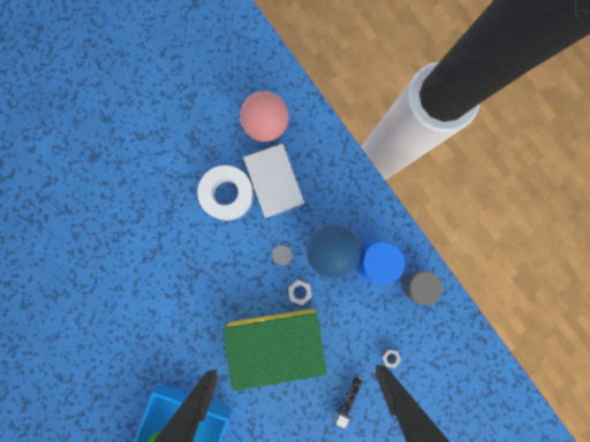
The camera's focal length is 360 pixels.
[INFO] depth of the nut at 300,299: 43 cm
[INFO] camera range to the sponge at 274,349: 40 cm
[INFO] depth of the point at 84,7: 46 cm
[INFO] estimated depth of the bolt at 347,404: 42 cm
[INFO] closer one (the coin at 281,254, the ball at 333,251): The ball
[INFO] estimated depth of the box at 273,181: 43 cm
